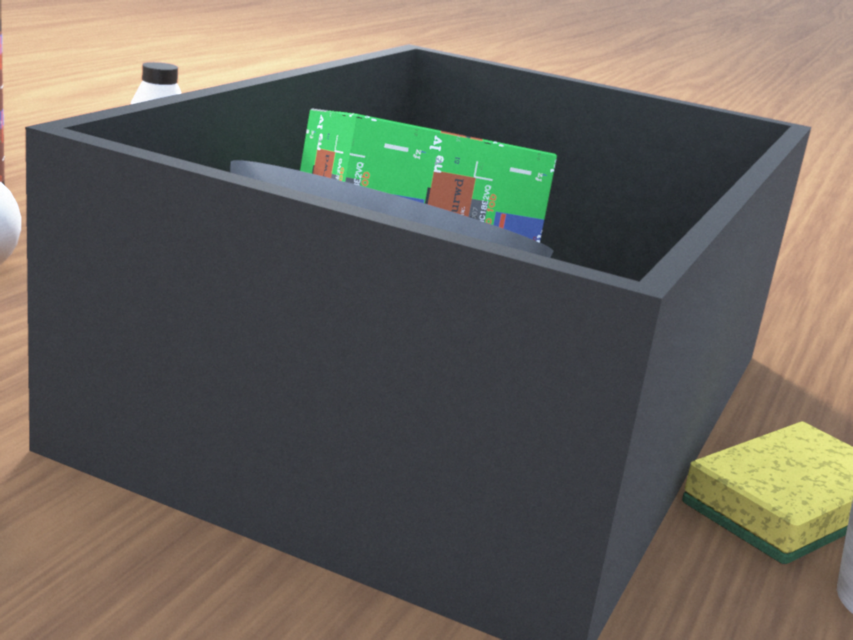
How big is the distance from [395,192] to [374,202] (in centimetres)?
4.2

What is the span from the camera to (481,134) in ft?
2.772

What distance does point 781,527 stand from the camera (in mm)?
569

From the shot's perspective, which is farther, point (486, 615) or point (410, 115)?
point (410, 115)

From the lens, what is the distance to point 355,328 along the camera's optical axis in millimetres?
475

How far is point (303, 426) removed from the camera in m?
0.503

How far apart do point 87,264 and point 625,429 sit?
261mm

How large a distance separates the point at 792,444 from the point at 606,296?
27.1 centimetres

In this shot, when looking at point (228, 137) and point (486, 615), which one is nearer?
point (486, 615)

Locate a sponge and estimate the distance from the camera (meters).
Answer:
(777,491), 0.589 meters

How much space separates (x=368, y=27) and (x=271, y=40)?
28.4 cm

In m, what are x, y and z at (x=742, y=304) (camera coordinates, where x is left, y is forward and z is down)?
(-0.185, 0.666, -0.009)

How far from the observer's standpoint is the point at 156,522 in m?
0.540

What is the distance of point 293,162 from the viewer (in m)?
0.727

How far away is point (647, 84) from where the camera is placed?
182.2cm

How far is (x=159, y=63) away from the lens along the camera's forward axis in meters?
0.967

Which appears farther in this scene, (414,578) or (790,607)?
(790,607)

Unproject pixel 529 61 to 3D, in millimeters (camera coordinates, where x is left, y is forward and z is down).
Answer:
(-171, 1888, -430)
